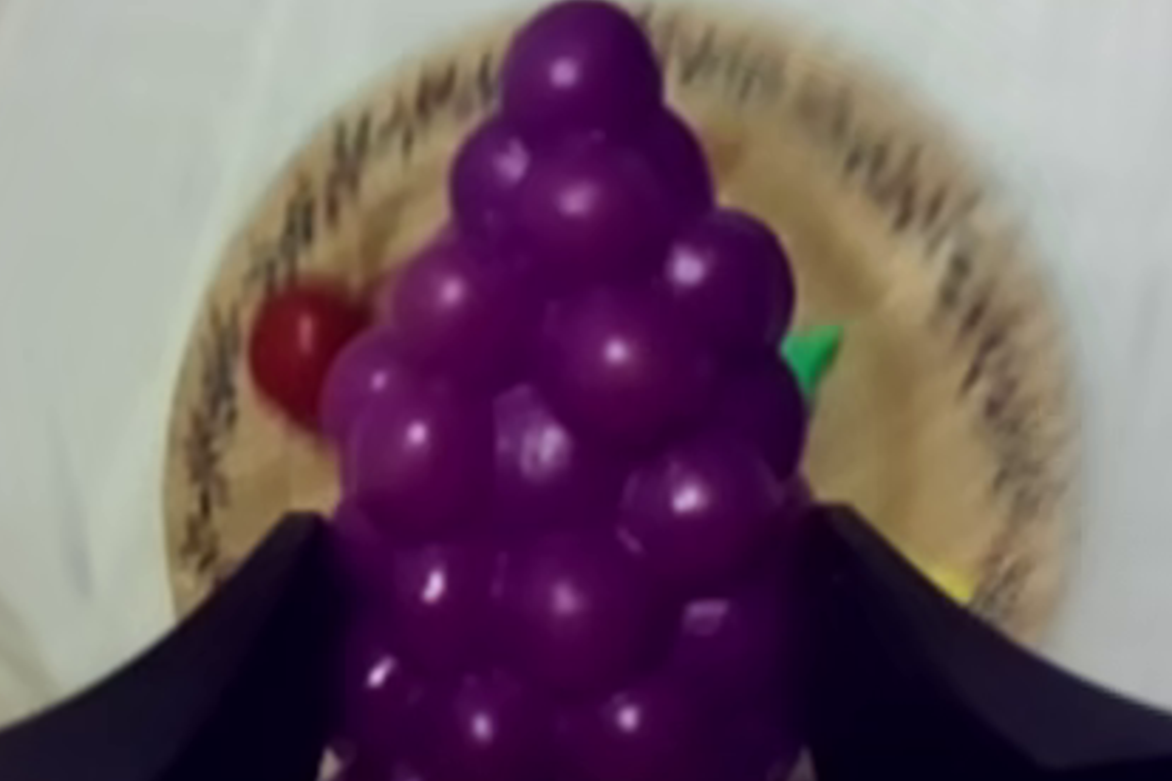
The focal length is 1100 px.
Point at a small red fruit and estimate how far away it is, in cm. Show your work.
Location: (301, 340)
Edge pixels: (273, 402), (328, 281)
Size in pixels = sqrt((328 - 273)^2 + (402 - 281)^2) = 133 px
True size: about 4.6 cm
Depth = focal length * true size / size in pixels = 1100 * 4.6 / 133 = 38.0 cm
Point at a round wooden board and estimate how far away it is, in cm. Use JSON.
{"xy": [972, 321], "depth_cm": 32.6}
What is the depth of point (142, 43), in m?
0.501
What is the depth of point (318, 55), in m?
0.457
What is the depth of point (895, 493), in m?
0.326
